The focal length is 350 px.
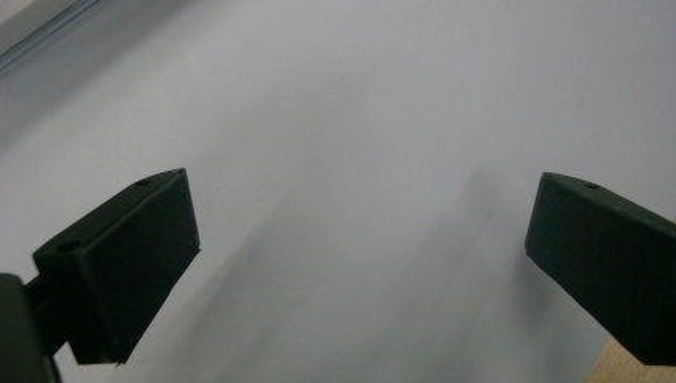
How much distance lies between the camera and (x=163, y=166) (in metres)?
0.136

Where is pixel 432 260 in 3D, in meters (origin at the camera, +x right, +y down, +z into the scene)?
(0.032, 0.023, 0.116)

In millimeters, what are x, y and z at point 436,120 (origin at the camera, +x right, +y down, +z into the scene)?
(39, -28, 136)

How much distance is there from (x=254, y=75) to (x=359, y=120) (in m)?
0.051

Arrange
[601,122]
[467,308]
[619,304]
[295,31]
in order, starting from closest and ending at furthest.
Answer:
[619,304], [467,308], [601,122], [295,31]

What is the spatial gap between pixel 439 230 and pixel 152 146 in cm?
11.6

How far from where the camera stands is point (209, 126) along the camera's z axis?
14.1 centimetres

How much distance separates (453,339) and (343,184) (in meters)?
0.063

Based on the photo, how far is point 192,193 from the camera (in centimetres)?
12.9

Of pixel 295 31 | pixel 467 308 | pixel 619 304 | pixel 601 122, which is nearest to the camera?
pixel 619 304

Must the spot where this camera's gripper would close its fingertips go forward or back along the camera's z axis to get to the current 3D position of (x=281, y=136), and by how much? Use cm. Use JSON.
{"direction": "forward", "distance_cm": 2.6}

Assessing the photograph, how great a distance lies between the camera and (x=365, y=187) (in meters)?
0.127

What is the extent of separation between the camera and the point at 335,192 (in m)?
0.127

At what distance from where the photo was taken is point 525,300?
0.360 feet

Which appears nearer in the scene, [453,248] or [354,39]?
[453,248]

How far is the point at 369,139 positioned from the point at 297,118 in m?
0.031

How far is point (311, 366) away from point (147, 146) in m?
0.105

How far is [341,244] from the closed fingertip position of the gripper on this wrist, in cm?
2.0

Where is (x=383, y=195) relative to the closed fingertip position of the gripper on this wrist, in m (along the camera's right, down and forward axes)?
(0.007, -0.001, 0.014)

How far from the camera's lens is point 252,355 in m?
0.108

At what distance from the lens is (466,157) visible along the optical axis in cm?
13.0

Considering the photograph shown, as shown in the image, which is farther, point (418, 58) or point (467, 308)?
point (418, 58)

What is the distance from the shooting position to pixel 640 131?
0.426 feet

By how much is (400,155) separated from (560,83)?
74 millimetres

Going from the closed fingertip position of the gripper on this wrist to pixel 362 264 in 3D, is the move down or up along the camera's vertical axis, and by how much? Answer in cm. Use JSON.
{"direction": "down", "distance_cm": 2.2}

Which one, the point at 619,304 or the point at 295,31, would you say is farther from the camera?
the point at 295,31

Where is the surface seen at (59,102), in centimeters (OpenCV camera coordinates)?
(-12.2, -3.9, 15.0)
